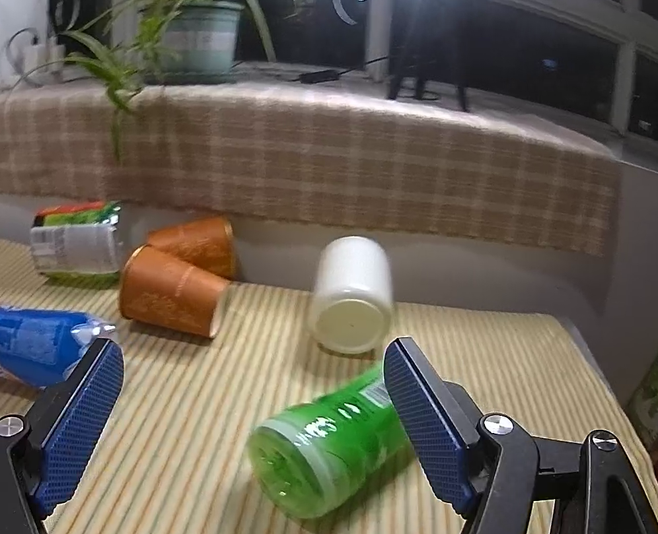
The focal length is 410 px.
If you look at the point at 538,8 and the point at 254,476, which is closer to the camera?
the point at 254,476

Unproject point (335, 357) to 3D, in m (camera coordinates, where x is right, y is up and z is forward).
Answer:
(0.007, -0.078, 0.346)

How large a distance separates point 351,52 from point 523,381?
39.33 inches

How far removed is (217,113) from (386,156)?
0.178 meters

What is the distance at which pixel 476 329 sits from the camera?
1.329 feet

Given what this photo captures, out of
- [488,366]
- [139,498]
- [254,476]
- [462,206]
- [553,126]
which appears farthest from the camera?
[553,126]

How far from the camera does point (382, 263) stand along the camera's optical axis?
369mm

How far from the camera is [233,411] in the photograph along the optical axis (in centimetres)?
27.6

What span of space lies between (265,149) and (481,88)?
96.1 cm

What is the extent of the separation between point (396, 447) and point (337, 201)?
264mm

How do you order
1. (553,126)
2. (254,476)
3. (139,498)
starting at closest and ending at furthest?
(139,498) → (254,476) → (553,126)

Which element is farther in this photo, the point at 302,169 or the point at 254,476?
the point at 302,169

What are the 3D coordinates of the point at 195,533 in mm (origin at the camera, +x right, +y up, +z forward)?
(-67, -155, 187)

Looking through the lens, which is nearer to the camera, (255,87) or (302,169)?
(302,169)

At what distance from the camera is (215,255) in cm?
39.1

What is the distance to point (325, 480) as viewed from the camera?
0.601 ft

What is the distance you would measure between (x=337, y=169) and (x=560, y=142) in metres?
0.263

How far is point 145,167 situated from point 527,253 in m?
0.457

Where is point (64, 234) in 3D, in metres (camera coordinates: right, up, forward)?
(-0.257, 0.028, 0.336)

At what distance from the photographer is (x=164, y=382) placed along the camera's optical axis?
287 mm

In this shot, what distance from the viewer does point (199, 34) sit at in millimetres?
443

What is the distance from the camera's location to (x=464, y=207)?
16.74 inches

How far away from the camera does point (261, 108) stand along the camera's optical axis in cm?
37.7
